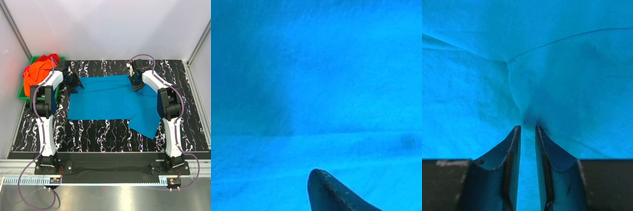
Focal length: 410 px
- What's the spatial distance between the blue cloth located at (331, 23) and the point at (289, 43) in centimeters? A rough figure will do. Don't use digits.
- Two centimetres.
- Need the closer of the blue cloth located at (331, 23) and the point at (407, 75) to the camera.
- The blue cloth located at (331, 23).
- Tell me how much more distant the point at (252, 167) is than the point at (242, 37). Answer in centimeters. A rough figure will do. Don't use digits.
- Three centimetres.
